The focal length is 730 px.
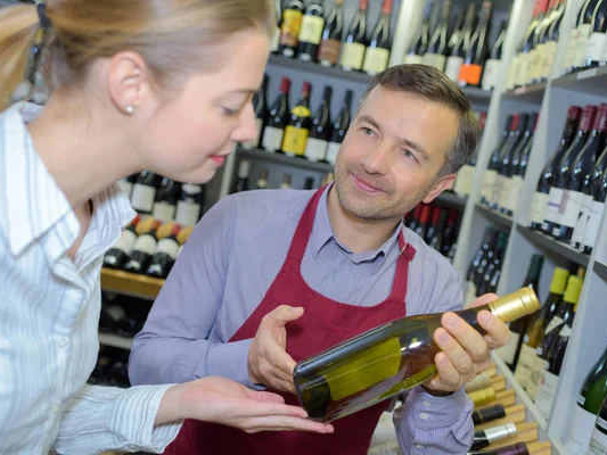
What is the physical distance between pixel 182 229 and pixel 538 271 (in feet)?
5.51

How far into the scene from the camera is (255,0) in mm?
926

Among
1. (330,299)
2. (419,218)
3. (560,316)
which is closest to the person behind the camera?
(330,299)

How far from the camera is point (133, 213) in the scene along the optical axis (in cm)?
113

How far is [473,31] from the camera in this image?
12.2 ft

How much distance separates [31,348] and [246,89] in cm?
41

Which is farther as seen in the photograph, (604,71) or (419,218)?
(419,218)

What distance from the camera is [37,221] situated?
835 mm

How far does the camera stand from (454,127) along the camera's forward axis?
5.33ft

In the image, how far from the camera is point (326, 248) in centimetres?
157

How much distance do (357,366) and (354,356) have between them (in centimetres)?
2

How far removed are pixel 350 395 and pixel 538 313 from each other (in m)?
1.41

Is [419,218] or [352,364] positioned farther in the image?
[419,218]

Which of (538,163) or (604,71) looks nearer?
(604,71)

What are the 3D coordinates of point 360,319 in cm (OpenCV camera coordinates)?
(12, 19, 147)

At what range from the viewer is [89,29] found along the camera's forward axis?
0.87 metres

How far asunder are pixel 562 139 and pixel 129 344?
204 cm

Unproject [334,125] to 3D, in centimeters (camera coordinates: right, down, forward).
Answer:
(16, -54, 386)

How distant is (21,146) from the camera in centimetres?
85

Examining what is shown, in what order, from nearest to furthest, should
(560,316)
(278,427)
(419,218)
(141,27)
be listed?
(141,27) < (278,427) < (560,316) < (419,218)

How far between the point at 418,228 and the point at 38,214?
3.08 meters

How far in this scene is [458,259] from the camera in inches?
132

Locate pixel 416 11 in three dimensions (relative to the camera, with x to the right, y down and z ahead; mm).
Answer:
(532, -1019, 3415)
